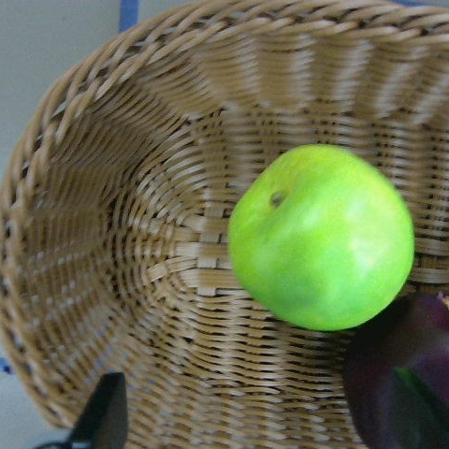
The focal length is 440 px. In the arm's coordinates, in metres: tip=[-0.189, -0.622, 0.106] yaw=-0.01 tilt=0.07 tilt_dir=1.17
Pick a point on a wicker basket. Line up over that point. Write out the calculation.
Wicker basket: at (90, 280)
Where the gripper would land: (239, 314)
Offset right in the image: about -0.082 m
Offset up in the image: about 0.026 m
Image right, in the arm's axes = (cos(yaw), sin(yaw)) = (cos(-0.01), sin(-0.01)) = (1.000, -0.010)
Image up, in the arm's axes = (-sin(yaw), cos(yaw)) = (0.010, 1.000)
Move = offset right * image right + offset up * image up = -0.082 * (1.000, -0.010) + 0.026 * (0.010, 1.000) = (-0.082, 0.027) m
New position = tip + move = (-0.189, -0.622) + (-0.082, 0.027) = (-0.271, -0.595) m
Distance to move = sqrt((-0.082)^2 + 0.027^2) = 0.086 m
Lined up before the move (within 0.02 m)? 0.086 >= 0.02, so no
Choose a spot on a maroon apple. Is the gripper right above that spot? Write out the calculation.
Maroon apple: at (447, 365)
Where the gripper would land: (239, 314)
Offset right in the image: about 0.088 m
Offset up in the image: about -0.008 m
Image right, in the arm's axes = (cos(yaw), sin(yaw)) = (cos(-0.01), sin(-0.01)) = (1.000, -0.010)
Image up, in the arm's axes = (-sin(yaw), cos(yaw)) = (0.010, 1.000)
Move = offset right * image right + offset up * image up = 0.088 * (1.000, -0.010) + (-0.008) * (0.010, 1.000) = (0.088, -0.009) m
New position = tip + move = (-0.189, -0.622) + (0.088, -0.009) = (-0.101, -0.631) m
Distance to move = sqrt(0.088^2 + (-0.009)^2) = 0.088 m
Lined up (within 0.02 m)? 0.088 >= 0.02, so no
